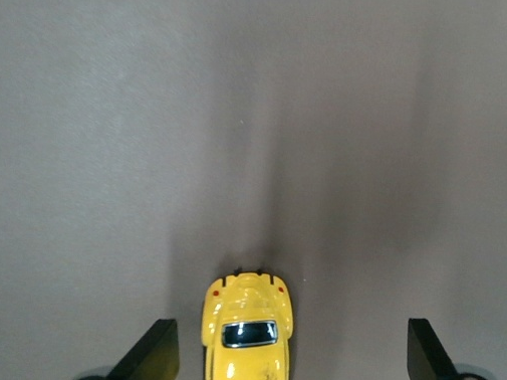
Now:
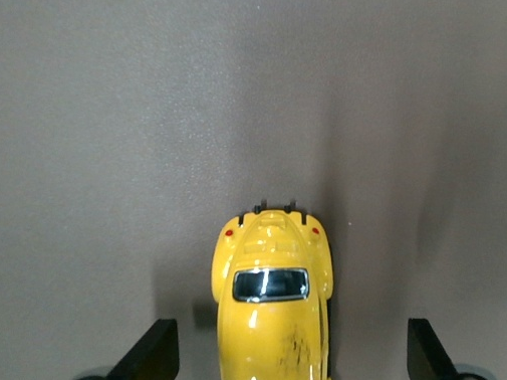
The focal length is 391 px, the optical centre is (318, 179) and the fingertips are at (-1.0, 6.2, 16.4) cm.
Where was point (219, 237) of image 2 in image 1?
[207, 296]
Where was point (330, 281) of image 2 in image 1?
[291, 328]
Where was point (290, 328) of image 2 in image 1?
[264, 365]
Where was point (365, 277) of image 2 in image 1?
[316, 321]
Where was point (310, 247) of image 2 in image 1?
[277, 303]
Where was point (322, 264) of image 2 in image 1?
[286, 315]
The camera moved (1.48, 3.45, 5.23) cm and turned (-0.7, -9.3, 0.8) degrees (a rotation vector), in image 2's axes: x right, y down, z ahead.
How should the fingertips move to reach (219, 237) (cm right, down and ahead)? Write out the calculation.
Same point in image 1: (207, 296)
Lens distortion: small
Corrected for the turn = (207, 296) rotated by (0.7, 9.3, -0.8) degrees = (275, 288)
Disparity in x = 275 - 219 = 56 px
Pixels from centre = 275 - 318 = -43 px
Depth = (focal length * move right - pixels from centre * move ahead) / disparity = (391 * 1.48 - (-43) * 5.23) / 56 = (578.68 - (-224.89)) / 56 = 803.57 / 56 = 14.3 cm
Right of the camera = (x - centre x) * depth / focal length = (219 - 318) * 14.3 / 391 = -3.6 cm
Down from the camera = (y - centre y) * depth / focal length = (237 - 179) * 14.3 / 391 = 2.1 cm
Offset = (right, down, depth) - fingertips = (-3.6, 2.1, 14.3) - (-1.0, 6.2, 16.4) = (-2.6, -4.1, -2.1) cm
Between the fingers? no
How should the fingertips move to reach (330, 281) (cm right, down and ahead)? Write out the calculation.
Same point in image 1: (291, 328)
Lens distortion: small
Corrected for the turn = (291, 328) rotated by (0.7, 9.3, -0.8) degrees = (357, 323)
Disparity in y = 323 - 281 = 42 px
Pixels from centre = 323 - 179 = 144 px
Depth = (focal length * move down - pixels from centre * move ahead) / disparity = (391 * 3.45 - 144 * 5.23) / 42 = (1348.95 - 753.12) / 42 = 595.83 / 42 = 14.2 cm
Right of the camera = (x - centre x) * depth / focal length = (330 - 318) * 14.2 / 391 = 0.4 cm
Down from the camera = (y - centre y) * depth / focal length = (281 - 179) * 14.2 / 391 = 3.7 cm
Offset = (right, down, depth) - fingertips = (0.4, 3.7, 14.2) - (-1.0, 6.2, 16.4) = (1.4, -2.5, -2.2) cm
Between the fingers? no
